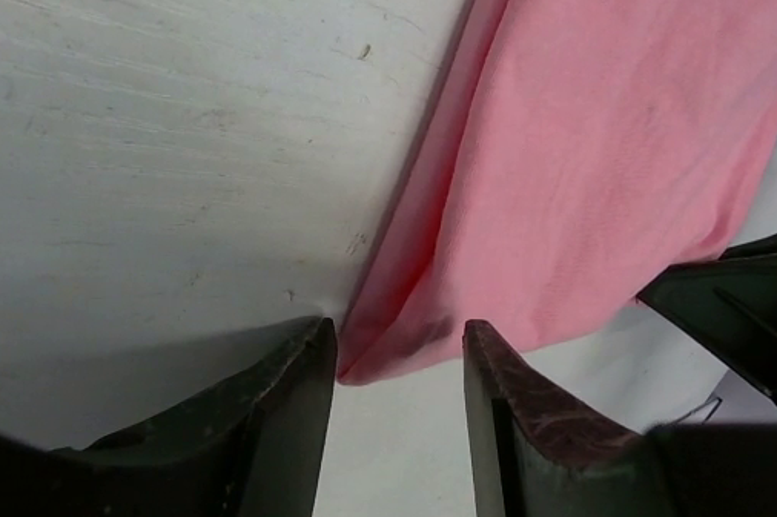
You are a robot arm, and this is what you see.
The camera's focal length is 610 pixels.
Distance from the fingertips to the pink cloth at [648, 28]: 4.0 inches.
